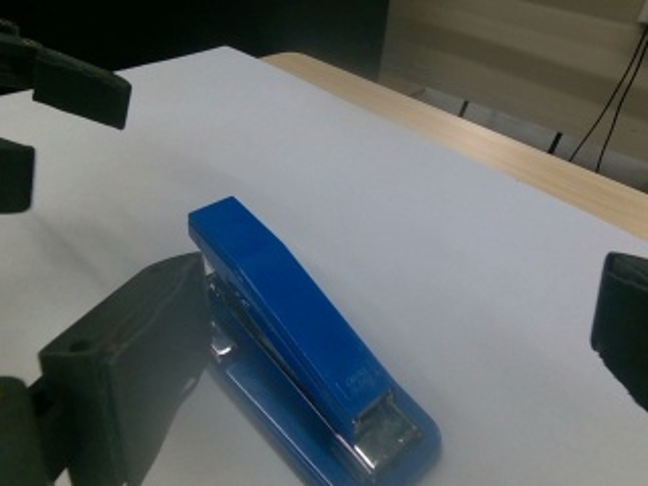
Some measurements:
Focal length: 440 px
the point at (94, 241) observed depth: 11 in.
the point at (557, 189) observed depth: 14 in.
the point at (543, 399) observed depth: 7 in.
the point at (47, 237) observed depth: 11 in.
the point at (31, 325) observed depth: 9 in.
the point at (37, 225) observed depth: 11 in.
